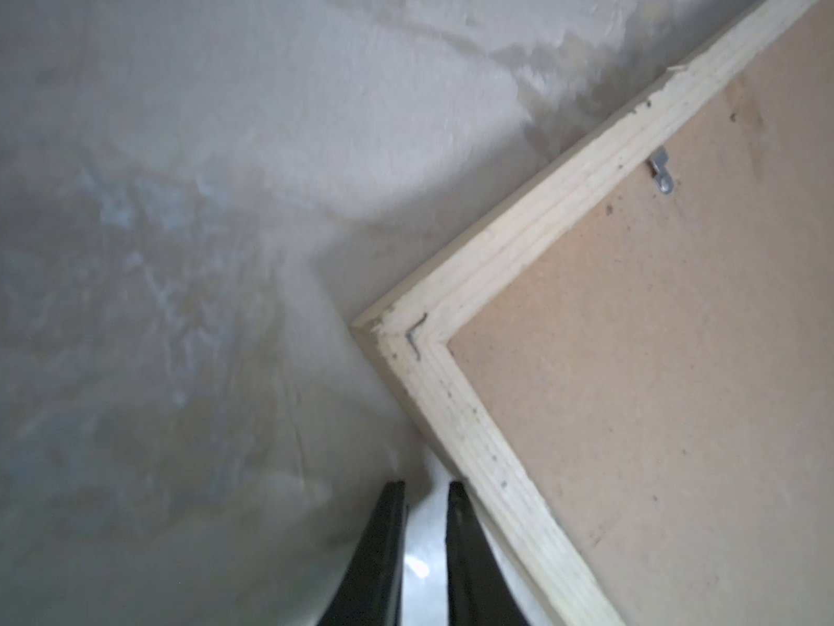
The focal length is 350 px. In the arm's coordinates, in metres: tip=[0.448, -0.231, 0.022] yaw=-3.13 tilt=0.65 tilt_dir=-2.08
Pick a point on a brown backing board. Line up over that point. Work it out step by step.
Brown backing board: at (702, 368)
Spot straight below the gripper: (414, 496)
Gap right in the image ≈ 0.116 m
Gap up in the image ≈ 0.031 m
Image right, in the arm's axes = (cos(yaw), sin(yaw)) = (cos(-3.13), sin(-3.13)) = (-1.000, -0.012)
Image up, in the arm's axes = (-sin(yaw), cos(yaw)) = (0.012, -1.000)
Move = gap right · image right + gap up · image up = 0.116 · (-1.000, -0.012) + 0.031 · (0.012, -1.000) = (-0.116, -0.032) m
Target = tip + move = (0.448, -0.231) + (-0.116, -0.032) = (0.332, -0.263) m
Distance to move = √((-0.116)² + (-0.032)²) = 0.120 m
Lined up to begin with (within 0.02 m)? 0.120 ≥ 0.02, so no
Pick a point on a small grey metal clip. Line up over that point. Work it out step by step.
Small grey metal clip: at (660, 157)
Spot straight below the gripper: (414, 496)
Gap right in the image ≈ 0.094 m
Gap up in the image ≈ 0.105 m
Image right, in the arm's axes = (cos(yaw), sin(yaw)) = (cos(-3.13), sin(-3.13)) = (-1.000, -0.012)
Image up, in the arm's axes = (-sin(yaw), cos(yaw)) = (0.012, -1.000)
Move = gap right · image right + gap up · image up = 0.094 · (-1.000, -0.012) + 0.105 · (0.012, -1.000) = (-0.093, -0.106) m
Target = tip + move = (0.448, -0.231) + (-0.093, -0.106) = (0.355, -0.337) m
Distance to move = √((-0.093)² + (-0.106)²) = 0.141 m
Lined up to begin with (within 0.02 m)? 0.141 ≥ 0.02, so no
